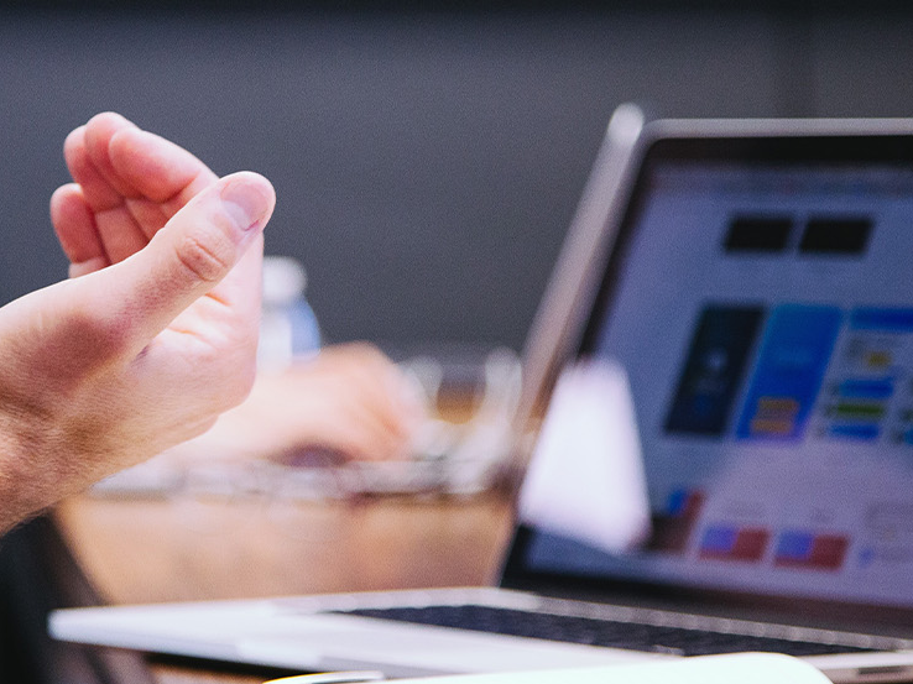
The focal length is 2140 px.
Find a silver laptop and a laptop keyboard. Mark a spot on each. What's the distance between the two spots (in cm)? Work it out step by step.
Silver laptop: at (784, 412), depth ~ 80.4 cm
Laptop keyboard: at (601, 633), depth ~ 75.1 cm
Difference across the image ~ 10.9 cm
Depth difference = 80.4 - 75.1 = 5.3 cm
Total distance = sqrt(difference across the image**2 + depth difference**2) = sqrt(10.9**2 + 5.3**2) = 12.1 cm
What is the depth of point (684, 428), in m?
0.834
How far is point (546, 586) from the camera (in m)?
0.839
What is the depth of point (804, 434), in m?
0.797
